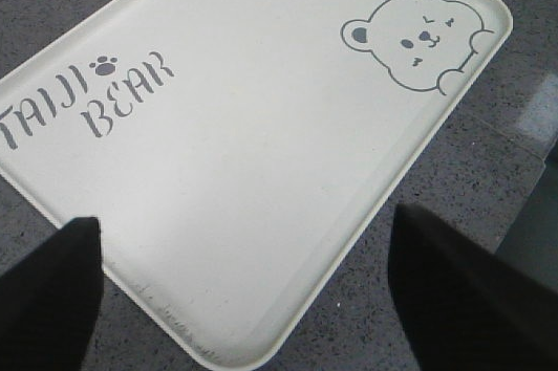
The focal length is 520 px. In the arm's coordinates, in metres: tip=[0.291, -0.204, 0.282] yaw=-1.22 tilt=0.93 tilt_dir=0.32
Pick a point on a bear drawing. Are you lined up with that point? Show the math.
Bear drawing: at (419, 34)
Where the gripper would land if lowered straight down: (218, 358)
Gap right in the image ~ 0.161 m
Gap up in the image ~ 0.248 m
Image right, in the arm's axes = (cos(yaw), sin(yaw)) = (cos(-1.22), sin(-1.22)) = (0.344, -0.939)
Image up, in the arm's axes = (-sin(yaw), cos(yaw)) = (0.939, 0.344)
Move = gap right * image right + gap up * image up = 0.161 * (0.344, -0.939) + 0.248 * (0.939, 0.344) = (0.288, -0.066) m
Goal = tip + move = (0.291, -0.204) + (0.288, -0.066) = (0.579, -0.270) m
Distance to move = sqrt(0.288**2 + (-0.066)**2) = 0.295 m
Lined up (within 0.02 m)? 0.295 >= 0.02, so no
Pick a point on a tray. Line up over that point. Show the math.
Tray: at (237, 112)
Where the gripper would land if lowered straight down: (218, 358)
Gap right in the image ~ 0.010 m
Gap up in the image ~ 0.167 m
Image right, in the arm's axes = (cos(yaw), sin(yaw)) = (cos(-1.22), sin(-1.22)) = (0.344, -0.939)
Image up, in the arm's axes = (-sin(yaw), cos(yaw)) = (0.939, 0.344)
Move = gap right * image right + gap up * image up = 0.010 * (0.344, -0.939) + 0.167 * (0.939, 0.344) = (0.160, 0.048) m
Goal = tip + move = (0.291, -0.204) + (0.160, 0.048) = (0.451, -0.156) m
Distance to move = sqrt(0.160**2 + 0.048**2) = 0.167 m
Already lined up (within 0.02 m)? 0.167 >= 0.02, so no
